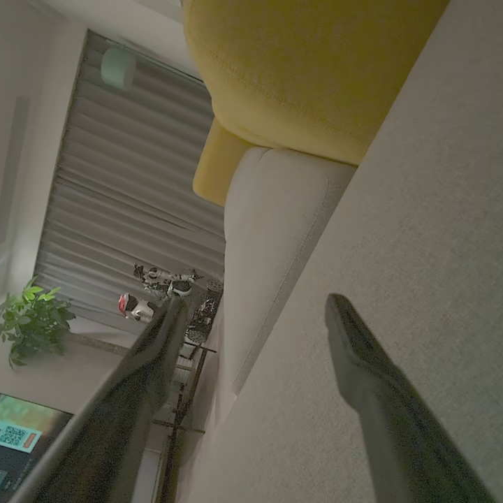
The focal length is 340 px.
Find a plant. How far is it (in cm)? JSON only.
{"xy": [35, 315], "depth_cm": 339.3}
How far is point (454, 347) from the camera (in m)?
0.192
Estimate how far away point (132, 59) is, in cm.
287.9
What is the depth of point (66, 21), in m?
3.150
